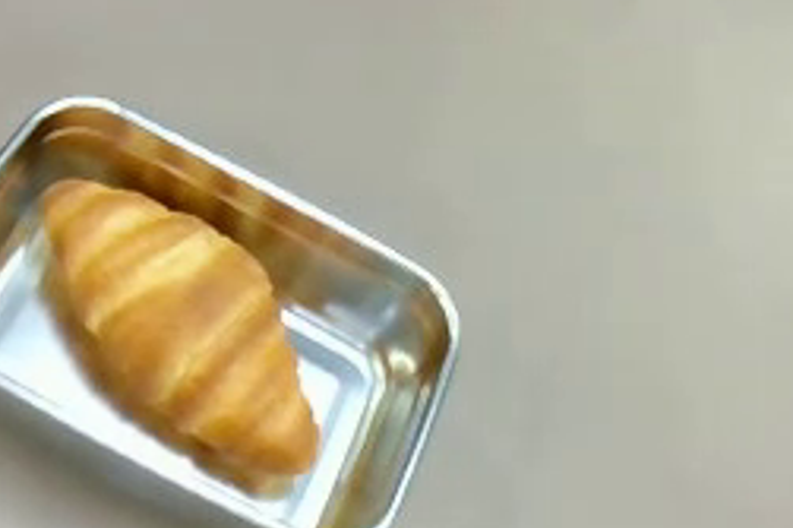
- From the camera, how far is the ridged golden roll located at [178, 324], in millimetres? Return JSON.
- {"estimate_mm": 415}
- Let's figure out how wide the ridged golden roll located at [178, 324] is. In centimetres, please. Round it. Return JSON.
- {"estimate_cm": 8}
